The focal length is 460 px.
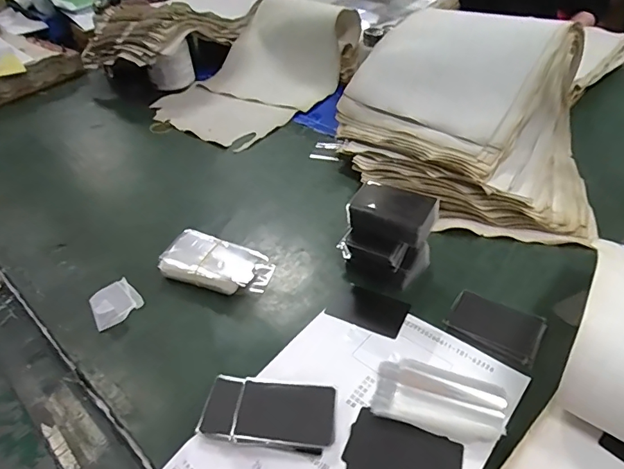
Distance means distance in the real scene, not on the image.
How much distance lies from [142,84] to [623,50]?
39.08 inches

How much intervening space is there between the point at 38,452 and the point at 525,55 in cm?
142.8

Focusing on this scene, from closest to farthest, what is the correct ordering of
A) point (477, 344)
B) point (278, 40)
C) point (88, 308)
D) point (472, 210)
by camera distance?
point (477, 344) → point (88, 308) → point (472, 210) → point (278, 40)

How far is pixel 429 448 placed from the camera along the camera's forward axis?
0.395 meters

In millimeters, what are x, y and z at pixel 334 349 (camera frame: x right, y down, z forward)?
(23, 119, 475)

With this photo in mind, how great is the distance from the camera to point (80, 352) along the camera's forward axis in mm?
499

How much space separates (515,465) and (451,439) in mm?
61

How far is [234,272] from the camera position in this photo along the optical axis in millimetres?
545

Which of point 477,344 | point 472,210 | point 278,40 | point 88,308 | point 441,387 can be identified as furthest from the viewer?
point 278,40

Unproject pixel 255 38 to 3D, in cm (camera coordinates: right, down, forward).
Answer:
(-13.0, -45.5, 107.1)

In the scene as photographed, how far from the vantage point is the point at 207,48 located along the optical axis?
1088 mm

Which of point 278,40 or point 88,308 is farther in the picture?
point 278,40

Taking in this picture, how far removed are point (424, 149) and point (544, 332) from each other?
11.98 inches

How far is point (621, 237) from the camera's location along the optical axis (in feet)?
1.924

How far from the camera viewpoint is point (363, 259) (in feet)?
1.748

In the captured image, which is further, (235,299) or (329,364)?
(235,299)

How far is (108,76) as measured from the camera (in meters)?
1.069

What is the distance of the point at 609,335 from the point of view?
339 mm

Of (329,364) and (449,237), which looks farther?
(449,237)

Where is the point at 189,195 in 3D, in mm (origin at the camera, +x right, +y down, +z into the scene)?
(-187, -59, 700)

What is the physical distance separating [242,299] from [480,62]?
51.3 cm

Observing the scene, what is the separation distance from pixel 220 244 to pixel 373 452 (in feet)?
0.968

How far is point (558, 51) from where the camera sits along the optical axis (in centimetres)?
64.8
